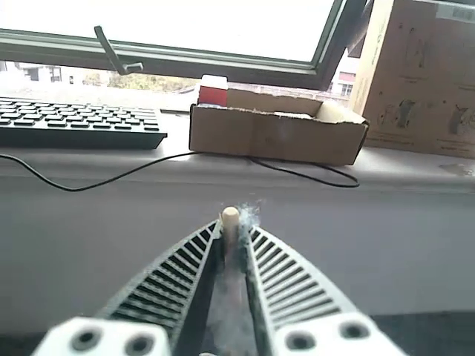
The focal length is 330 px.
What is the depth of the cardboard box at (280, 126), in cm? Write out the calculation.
Real span ≈ 18.5 cm
Edges: (191, 117), (365, 135)
Span in pixels = sqrt((365 - 191)^2 + (135 - 117)^2) = 175 px
Distance = focal length * real span / span in pixels = 330 * 18.5 / 175 = 34.9 cm
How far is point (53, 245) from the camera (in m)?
0.384
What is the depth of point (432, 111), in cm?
45.0
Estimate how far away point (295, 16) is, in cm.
70.8
